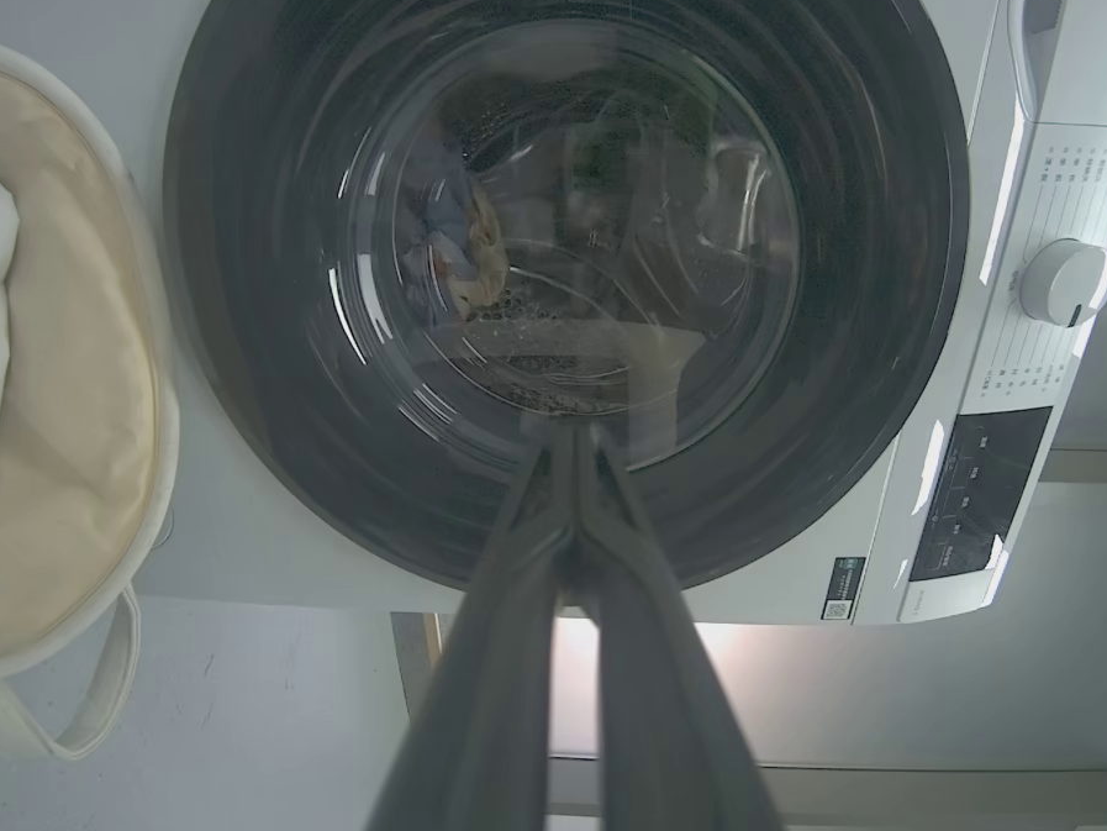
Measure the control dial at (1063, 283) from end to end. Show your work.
Actual size: about 6.0 cm
Edge pixels: (1052, 324), (1075, 239)
Apparent size = sqrt((1075 - 1052)^2 + (324 - 239)^2) = 88 px
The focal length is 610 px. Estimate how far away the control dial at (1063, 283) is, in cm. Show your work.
Distance = focal length * actual size / apparent size = 610 * 6.0 / 88 = 41.6 cm
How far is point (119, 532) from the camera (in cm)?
37.7
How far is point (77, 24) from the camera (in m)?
0.36
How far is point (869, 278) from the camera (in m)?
0.39
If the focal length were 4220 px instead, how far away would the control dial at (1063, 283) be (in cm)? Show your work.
Distance = focal length * actual size / apparent size = 4220 * 6.0 / 88 = 287.7 cm
